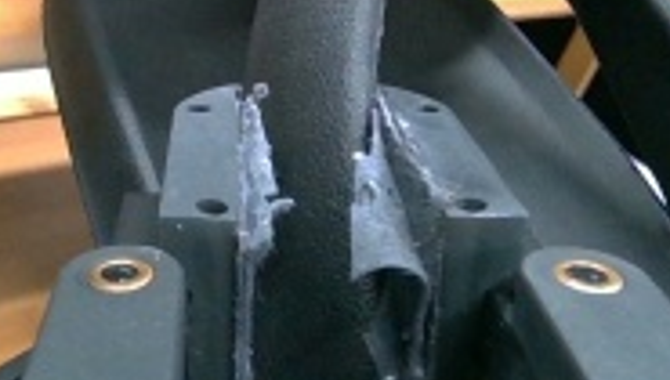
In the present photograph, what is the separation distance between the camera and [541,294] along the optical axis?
0.242 ft

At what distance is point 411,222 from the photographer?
8.9cm

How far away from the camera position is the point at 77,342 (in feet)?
0.20

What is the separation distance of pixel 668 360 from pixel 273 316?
0.04 m

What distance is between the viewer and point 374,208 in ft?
0.30

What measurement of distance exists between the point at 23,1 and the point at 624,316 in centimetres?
20.2

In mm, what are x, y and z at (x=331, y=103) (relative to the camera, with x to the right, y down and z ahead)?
(-1, -11, 100)

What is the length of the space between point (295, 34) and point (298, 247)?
0.114 ft

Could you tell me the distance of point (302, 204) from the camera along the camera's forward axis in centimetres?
9.4

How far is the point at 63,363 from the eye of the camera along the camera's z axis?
0.197 ft

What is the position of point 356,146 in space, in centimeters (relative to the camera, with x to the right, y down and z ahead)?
(0.2, -0.5, 9.6)

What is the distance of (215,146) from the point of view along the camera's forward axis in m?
0.09

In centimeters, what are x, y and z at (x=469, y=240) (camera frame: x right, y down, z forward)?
(1.3, 0.5, 8.1)

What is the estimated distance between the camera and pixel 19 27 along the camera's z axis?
0.685 ft

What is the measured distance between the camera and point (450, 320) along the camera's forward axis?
8.3cm

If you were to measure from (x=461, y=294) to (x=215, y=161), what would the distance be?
0.098ft
